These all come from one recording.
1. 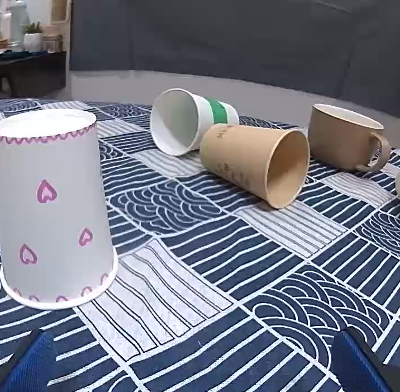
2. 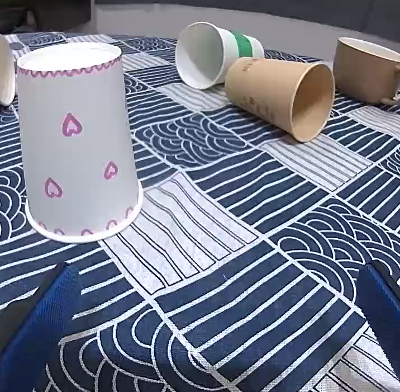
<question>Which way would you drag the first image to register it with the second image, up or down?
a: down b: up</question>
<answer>b: up</answer>
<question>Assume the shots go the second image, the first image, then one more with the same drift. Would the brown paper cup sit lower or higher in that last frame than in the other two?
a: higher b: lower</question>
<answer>b: lower</answer>
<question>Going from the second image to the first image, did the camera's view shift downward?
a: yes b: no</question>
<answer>b: no</answer>
